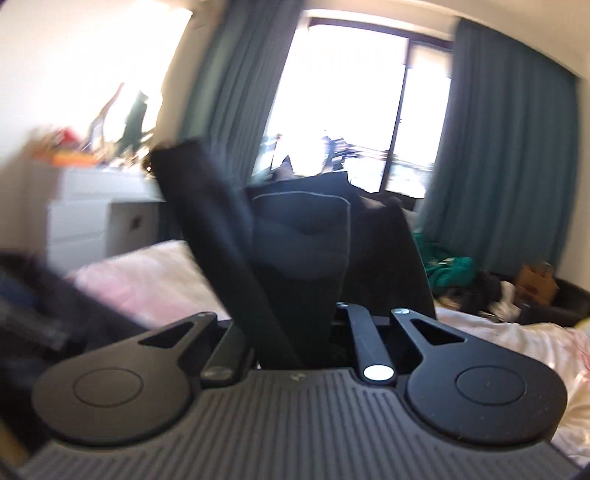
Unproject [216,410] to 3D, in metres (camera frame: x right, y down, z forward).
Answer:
(-0.017, 0.036, 0.044)

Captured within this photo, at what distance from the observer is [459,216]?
5.127 ft

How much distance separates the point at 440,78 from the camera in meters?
1.678

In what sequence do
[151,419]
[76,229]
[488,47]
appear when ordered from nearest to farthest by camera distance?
[151,419] → [76,229] → [488,47]

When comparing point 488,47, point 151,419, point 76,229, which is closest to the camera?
point 151,419

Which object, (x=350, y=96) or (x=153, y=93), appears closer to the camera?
(x=153, y=93)

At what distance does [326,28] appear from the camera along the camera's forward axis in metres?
1.915

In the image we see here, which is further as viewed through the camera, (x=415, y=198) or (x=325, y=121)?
(x=325, y=121)

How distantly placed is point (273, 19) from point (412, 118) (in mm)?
1370

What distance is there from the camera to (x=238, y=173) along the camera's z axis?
190.4 cm

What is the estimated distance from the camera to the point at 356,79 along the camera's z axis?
189.5 centimetres

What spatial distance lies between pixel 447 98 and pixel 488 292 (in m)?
1.244

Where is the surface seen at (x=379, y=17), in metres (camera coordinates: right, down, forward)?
(0.616, -1.634, 1.586)

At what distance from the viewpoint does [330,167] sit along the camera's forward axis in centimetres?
129.2

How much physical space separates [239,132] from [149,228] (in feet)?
3.396

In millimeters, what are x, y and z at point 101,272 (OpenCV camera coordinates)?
(-363, 78, 403)

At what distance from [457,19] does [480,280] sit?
193.2 cm

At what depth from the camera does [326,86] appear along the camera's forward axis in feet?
6.434

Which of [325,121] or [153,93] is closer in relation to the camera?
[153,93]

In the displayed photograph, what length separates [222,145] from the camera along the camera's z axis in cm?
192.9

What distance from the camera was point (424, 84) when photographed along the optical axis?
1.732 m

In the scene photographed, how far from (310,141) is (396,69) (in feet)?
3.001

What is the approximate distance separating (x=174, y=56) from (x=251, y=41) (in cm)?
63.0
